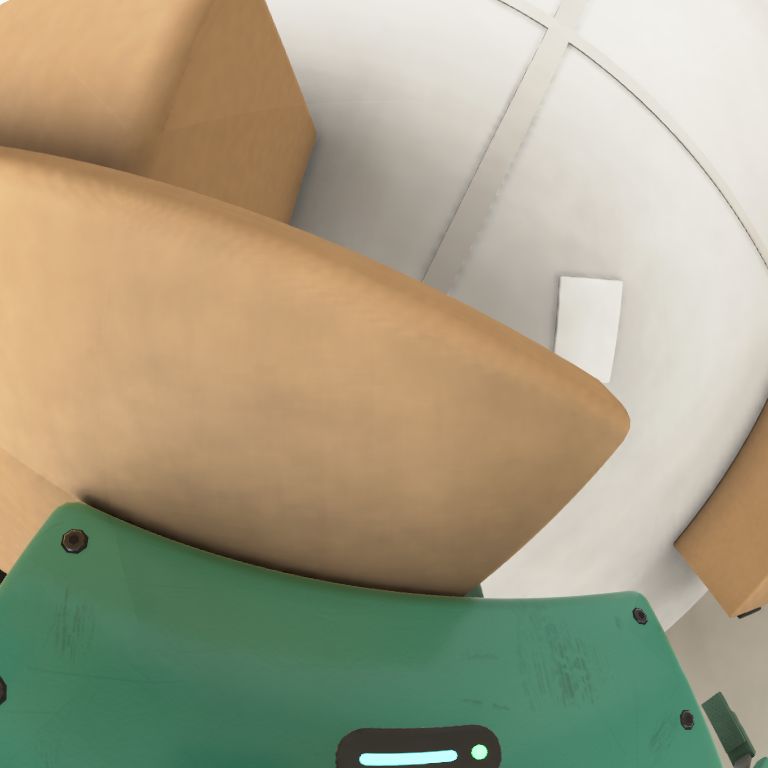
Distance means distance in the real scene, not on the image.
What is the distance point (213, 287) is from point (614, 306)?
0.233 metres

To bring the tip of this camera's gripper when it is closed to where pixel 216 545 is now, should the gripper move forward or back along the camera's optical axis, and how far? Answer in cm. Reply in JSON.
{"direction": "back", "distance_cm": 10.2}

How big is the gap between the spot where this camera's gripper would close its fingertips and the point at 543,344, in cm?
12.0

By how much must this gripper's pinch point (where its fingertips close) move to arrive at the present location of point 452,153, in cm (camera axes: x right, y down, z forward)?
(4.2, -12.7, 1.3)

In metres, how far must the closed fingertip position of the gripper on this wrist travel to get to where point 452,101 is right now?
0.162

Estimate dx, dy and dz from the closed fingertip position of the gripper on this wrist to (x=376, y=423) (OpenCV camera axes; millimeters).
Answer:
(6, -3, -113)

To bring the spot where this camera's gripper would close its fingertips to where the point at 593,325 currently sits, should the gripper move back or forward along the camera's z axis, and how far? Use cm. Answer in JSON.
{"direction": "forward", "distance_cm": 5.0}

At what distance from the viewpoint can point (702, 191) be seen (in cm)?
16.4

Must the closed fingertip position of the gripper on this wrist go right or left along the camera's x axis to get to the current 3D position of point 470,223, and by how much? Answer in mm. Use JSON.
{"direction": "right", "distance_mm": 51}

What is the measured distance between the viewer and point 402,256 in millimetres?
179

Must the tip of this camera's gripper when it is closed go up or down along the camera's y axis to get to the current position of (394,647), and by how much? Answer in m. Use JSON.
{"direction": "down", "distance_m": 0.026}

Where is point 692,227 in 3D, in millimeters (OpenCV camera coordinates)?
(222, -113, 175)

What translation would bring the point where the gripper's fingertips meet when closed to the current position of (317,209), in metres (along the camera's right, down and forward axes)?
(-0.027, -0.096, 0.020)

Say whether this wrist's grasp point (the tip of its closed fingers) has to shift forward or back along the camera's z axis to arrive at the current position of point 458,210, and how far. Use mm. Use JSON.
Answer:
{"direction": "forward", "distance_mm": 23}

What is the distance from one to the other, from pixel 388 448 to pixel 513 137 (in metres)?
0.196

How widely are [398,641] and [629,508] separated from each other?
1.090 ft

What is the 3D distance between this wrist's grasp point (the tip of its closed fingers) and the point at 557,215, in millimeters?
149

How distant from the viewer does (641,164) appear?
0.524 feet

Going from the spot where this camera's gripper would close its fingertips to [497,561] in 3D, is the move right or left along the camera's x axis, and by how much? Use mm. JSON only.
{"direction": "right", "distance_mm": 22}

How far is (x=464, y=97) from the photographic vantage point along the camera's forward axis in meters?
0.146
